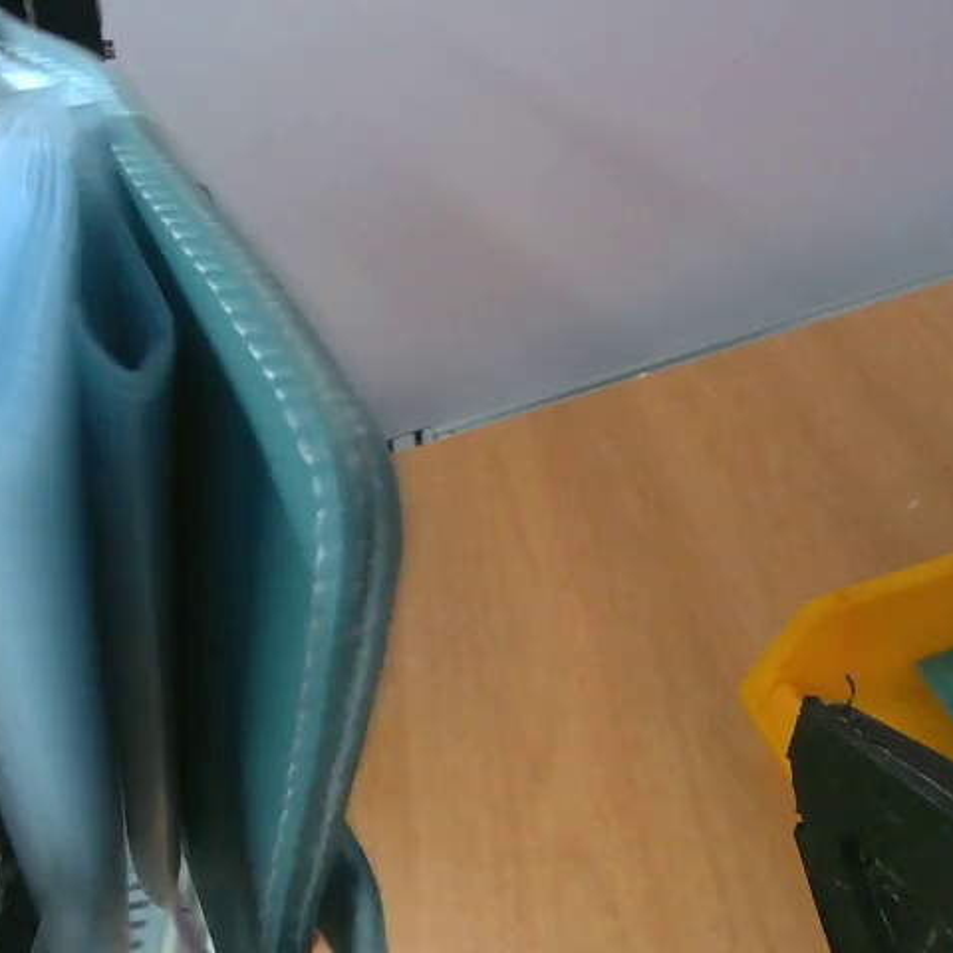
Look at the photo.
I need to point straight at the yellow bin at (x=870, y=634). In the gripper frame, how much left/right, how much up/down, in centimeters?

Move 21.0 centimeters right and 15.9 centimeters down.

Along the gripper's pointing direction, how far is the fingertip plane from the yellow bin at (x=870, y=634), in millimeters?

Approximately 230 millimeters.

